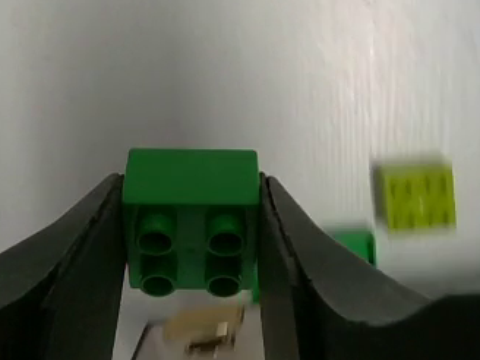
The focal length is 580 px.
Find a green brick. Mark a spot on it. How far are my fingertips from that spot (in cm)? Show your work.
Where the fingertips would meet: pixel (194, 189), depth ≈ 14.9 cm
Green brick: pixel (190, 227), depth ≈ 13.2 cm
Ahead = object depth - fingertip depth = 13.2 - 14.9 = -1.7 cm
Right of the fingertips ≈ 0.0 cm
Down from the fingertips ≈ 0.7 cm
Straight-line distance = √(ahead² + right² + down²) = √((-1.7)² + 0.0² + 0.7²) = 1.8 cm
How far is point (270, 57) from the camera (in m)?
0.281
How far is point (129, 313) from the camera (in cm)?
30.9
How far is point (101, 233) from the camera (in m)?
0.107
